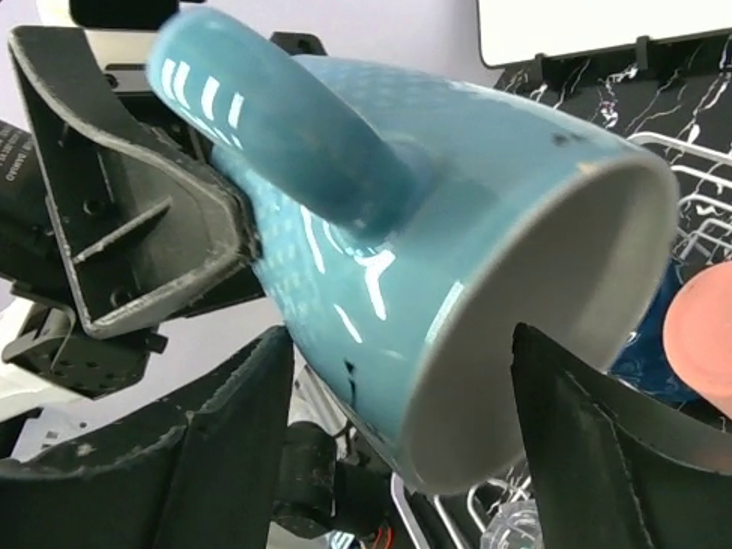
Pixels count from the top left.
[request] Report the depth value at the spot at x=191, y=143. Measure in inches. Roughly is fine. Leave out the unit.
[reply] 9
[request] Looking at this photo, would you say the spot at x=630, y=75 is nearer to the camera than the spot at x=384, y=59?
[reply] yes
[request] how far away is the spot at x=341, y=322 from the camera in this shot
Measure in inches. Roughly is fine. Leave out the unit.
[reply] 4
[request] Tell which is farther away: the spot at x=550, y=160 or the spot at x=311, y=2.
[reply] spot at x=311, y=2
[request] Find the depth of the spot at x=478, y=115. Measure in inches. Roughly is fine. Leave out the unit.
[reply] 4
